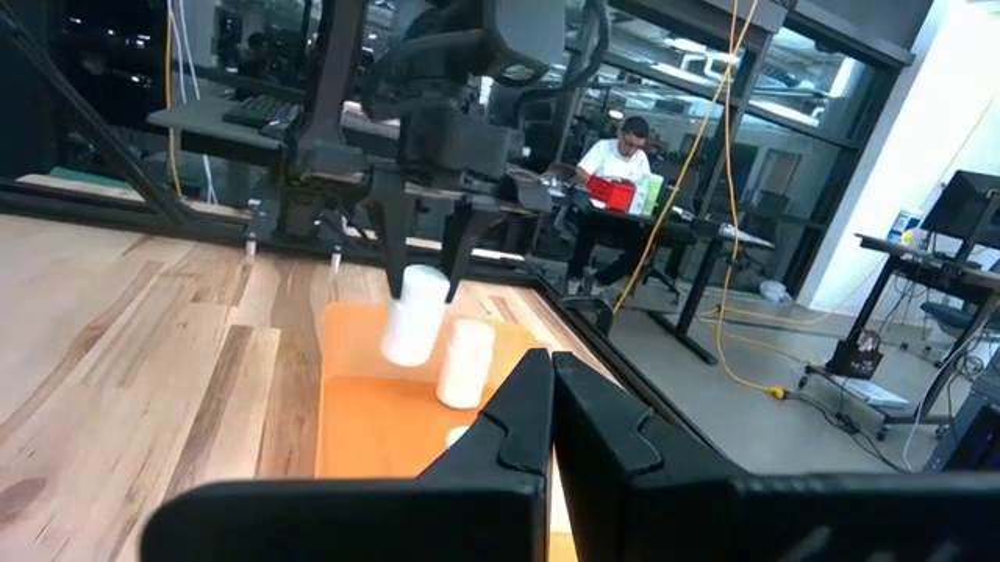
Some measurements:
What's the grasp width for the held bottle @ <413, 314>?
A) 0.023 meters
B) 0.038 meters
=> B)
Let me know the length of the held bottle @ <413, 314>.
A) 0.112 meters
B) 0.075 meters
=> B)
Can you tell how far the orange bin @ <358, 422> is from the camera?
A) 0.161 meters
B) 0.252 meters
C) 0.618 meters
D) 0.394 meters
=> D)
